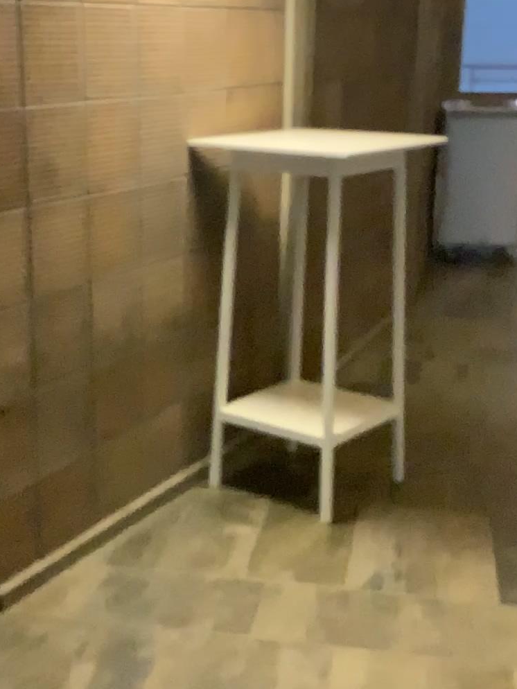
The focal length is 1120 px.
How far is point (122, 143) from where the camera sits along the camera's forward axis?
10.5 feet

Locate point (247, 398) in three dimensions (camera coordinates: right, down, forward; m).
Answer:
(-0.04, 0.18, 3.81)

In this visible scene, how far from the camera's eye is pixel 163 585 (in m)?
3.11

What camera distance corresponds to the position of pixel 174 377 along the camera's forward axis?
12.0ft

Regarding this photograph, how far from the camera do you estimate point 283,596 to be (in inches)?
121

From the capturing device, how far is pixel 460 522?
3555 mm

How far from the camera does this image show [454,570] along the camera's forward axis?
3244 mm

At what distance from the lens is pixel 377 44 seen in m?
4.83

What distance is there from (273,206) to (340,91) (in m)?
0.73

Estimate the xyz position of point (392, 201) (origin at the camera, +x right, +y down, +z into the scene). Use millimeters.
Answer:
(423, -453, 3536)

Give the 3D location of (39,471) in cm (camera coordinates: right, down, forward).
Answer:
(-60, 35, 305)

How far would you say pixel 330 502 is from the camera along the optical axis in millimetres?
3587

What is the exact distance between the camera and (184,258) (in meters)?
3.62
